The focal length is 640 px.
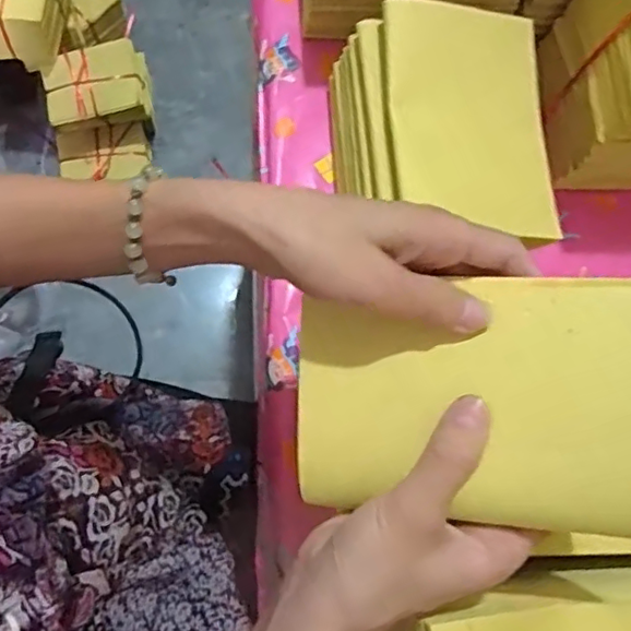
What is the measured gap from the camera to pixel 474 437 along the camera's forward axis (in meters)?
0.286

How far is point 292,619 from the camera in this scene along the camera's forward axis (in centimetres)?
29.1

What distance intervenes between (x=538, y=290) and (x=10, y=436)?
1.053ft

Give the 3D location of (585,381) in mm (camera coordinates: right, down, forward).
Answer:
(113, 27, 288)

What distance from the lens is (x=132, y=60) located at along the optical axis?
1040mm

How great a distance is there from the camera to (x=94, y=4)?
118.6 cm

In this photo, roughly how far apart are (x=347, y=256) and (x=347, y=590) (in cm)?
14.2

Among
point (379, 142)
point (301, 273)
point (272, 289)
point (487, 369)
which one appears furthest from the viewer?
point (272, 289)

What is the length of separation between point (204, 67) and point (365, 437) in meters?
1.176

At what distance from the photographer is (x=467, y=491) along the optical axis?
295 millimetres

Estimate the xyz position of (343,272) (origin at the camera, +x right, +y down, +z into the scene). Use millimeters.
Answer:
(11, -18, 267)

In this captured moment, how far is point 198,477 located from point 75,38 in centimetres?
89.2

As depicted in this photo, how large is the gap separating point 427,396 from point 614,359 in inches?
3.08

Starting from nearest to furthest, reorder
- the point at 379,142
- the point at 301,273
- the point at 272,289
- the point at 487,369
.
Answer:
the point at 301,273 → the point at 487,369 → the point at 379,142 → the point at 272,289

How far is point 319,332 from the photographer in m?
0.310

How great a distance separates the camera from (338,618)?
0.922ft

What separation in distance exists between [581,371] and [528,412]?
0.028 m

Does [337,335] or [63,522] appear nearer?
[337,335]

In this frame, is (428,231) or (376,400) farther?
(376,400)

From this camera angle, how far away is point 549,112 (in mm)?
517

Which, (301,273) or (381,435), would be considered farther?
(381,435)

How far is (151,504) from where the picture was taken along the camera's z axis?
52.9 centimetres

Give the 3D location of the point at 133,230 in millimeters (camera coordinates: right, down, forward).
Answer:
(-85, -40, 289)
